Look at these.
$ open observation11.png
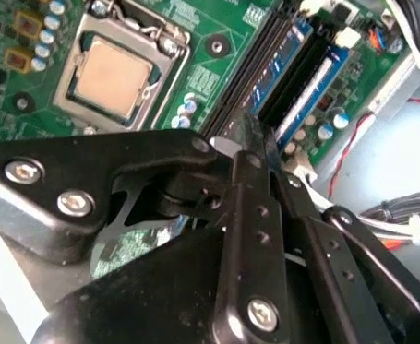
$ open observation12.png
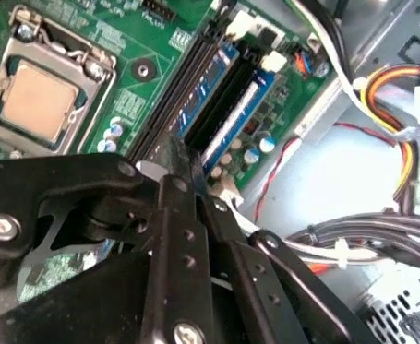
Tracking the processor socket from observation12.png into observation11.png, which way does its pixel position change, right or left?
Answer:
Right.
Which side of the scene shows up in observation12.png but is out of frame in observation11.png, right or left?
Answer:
Right.
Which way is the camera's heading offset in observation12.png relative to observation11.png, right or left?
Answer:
Right.
